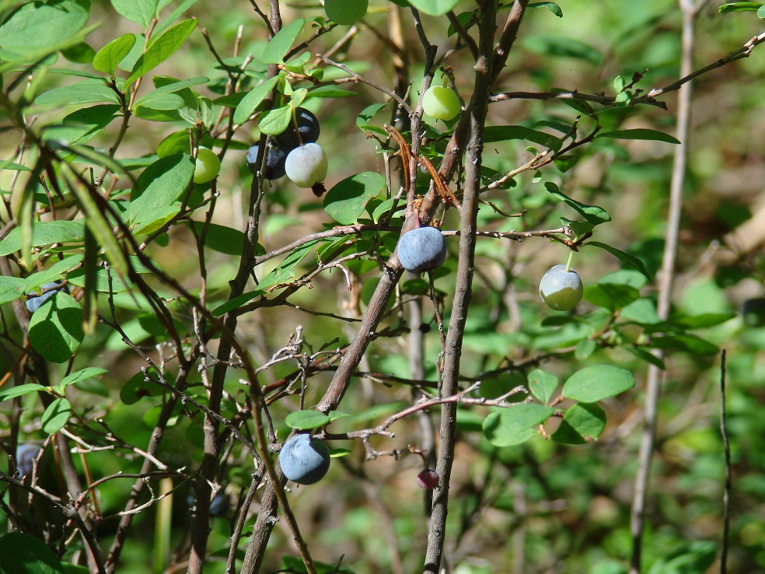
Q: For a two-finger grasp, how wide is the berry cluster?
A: 1.4 cm
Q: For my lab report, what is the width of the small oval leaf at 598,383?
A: 0.7 cm
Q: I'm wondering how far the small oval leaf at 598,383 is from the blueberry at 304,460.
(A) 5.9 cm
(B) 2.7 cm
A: (A)
